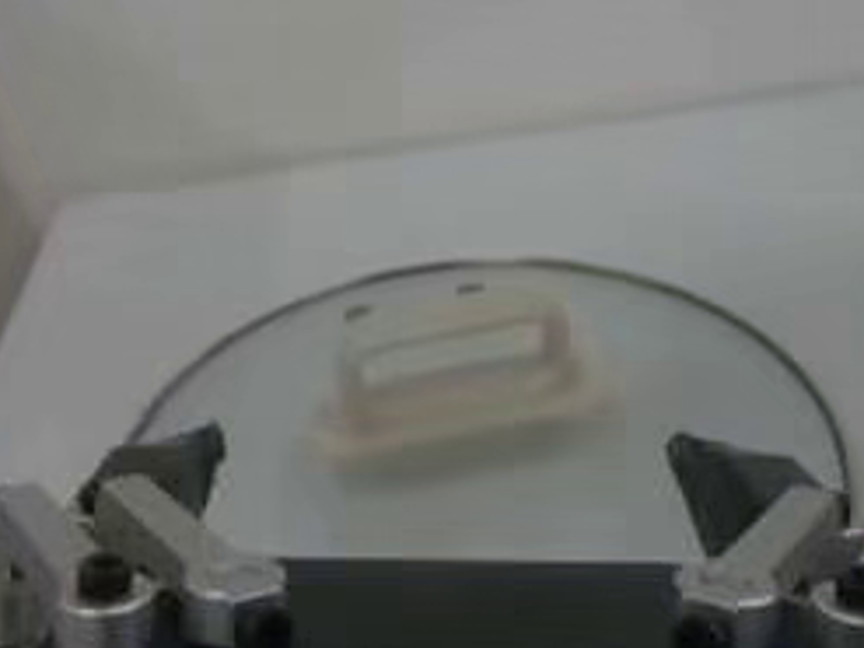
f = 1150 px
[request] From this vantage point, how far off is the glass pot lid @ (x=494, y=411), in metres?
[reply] I'd say 0.417 m.
